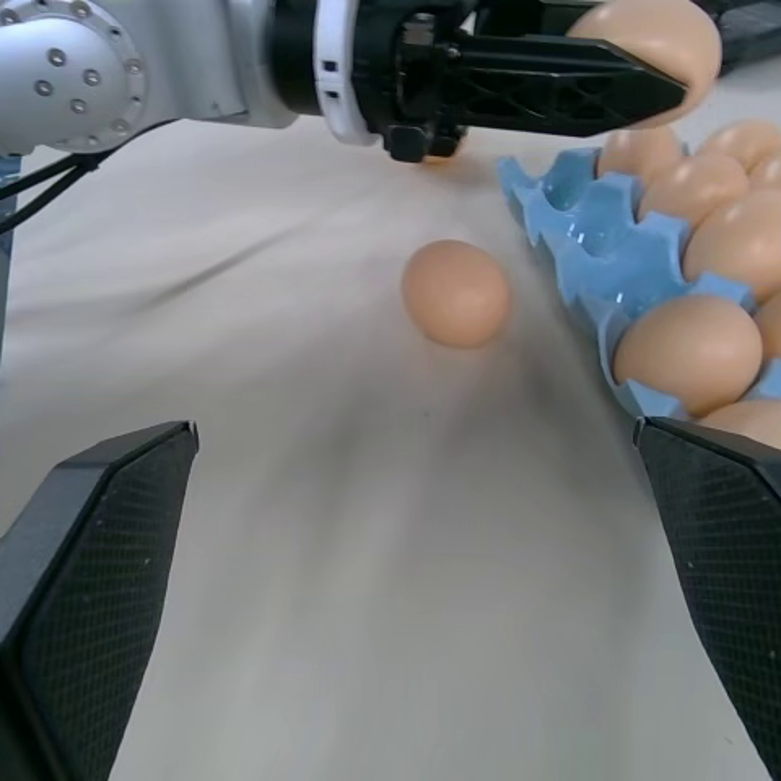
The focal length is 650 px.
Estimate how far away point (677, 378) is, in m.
0.20
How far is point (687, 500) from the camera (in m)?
0.09
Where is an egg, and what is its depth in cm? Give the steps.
Pixel: (693, 349)
Opposite edges: (633, 324), (754, 377)
Span in pixels = sqrt((754 - 633)**2 + (377 - 324)**2) = 132 px
Real span ~ 3.9 cm
Depth = focal length * real span / span in pixels = 650 * 3.9 / 132 = 19.2 cm
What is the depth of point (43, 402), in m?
0.27
